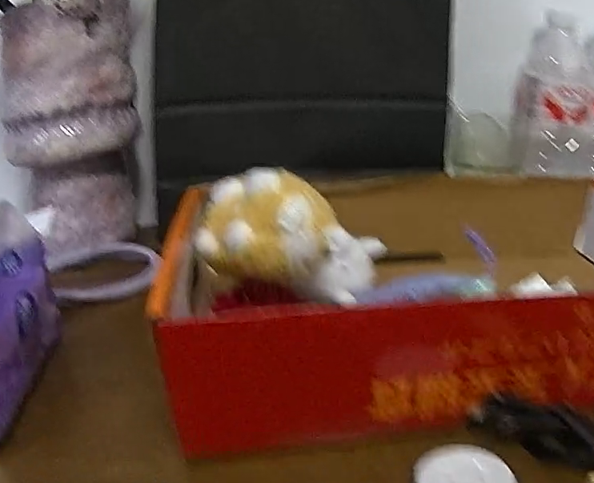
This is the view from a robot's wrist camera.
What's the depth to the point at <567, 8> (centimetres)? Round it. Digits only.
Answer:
58
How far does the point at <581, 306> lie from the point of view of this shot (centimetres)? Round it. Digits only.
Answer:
24
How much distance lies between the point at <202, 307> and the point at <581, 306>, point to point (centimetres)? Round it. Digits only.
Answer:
21
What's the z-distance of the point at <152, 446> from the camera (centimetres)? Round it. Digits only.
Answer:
27
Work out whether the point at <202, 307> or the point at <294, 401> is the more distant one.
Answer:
point at <202, 307>
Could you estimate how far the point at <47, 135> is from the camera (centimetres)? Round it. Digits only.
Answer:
48
